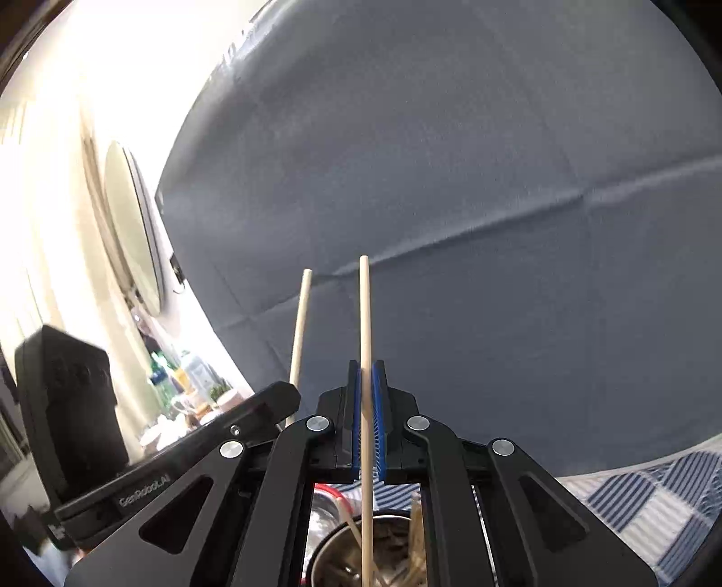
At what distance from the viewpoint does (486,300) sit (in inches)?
7.31

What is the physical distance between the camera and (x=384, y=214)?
0.199m

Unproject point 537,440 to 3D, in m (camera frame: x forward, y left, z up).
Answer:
(0.213, -0.179, -0.140)

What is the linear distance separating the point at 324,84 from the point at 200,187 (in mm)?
245

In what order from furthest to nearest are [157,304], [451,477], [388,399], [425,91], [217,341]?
1. [157,304]
2. [217,341]
3. [425,91]
4. [388,399]
5. [451,477]

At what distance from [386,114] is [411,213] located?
0.076 metres

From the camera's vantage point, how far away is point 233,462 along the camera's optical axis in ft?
0.199

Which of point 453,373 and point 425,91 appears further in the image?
point 453,373

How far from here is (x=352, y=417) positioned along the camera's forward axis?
0.085 meters

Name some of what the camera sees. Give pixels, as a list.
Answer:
- steel holder (392, 542)
- shelf (189, 389)

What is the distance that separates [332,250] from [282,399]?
144 millimetres

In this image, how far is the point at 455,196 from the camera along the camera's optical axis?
0.166 metres

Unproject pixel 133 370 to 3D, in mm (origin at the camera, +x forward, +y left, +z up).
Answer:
(793, 886, -274)

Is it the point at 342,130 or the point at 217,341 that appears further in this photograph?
the point at 217,341

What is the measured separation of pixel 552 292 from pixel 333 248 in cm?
17.9

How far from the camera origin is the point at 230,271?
0.358 meters

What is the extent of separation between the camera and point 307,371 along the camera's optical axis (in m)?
0.358

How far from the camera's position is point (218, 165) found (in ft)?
0.917
